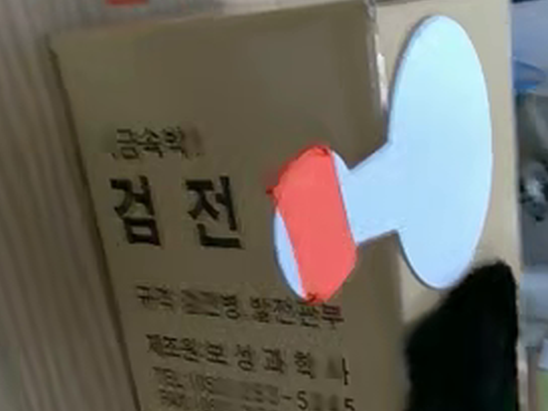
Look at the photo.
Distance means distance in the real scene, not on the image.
distance from point column 268, row 409 to point column 426, row 291 is roughly 59 millimetres
In the real scene, point column 246, row 295 and point column 256, row 333 are separated by 12 millimetres, point to point.
The scene depth at point column 426, row 391 is 200 millimetres.
The estimated depth of point column 246, row 295 from the camera is 218 millimetres.
A string stretched from point column 43, row 353 to point column 426, row 391 would measure 117 millimetres.
Between point column 43, row 353 and point column 226, row 115, the more distant from the lens is point column 43, row 353.
